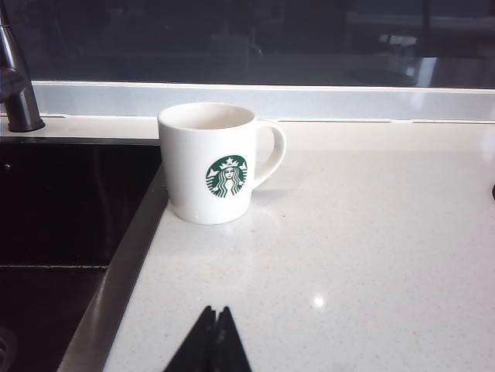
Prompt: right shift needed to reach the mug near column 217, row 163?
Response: No

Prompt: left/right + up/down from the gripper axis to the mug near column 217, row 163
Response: Move the gripper 22 millimetres to the left and 50 millimetres down.

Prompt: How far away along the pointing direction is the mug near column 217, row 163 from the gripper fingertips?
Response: 185 millimetres ahead.

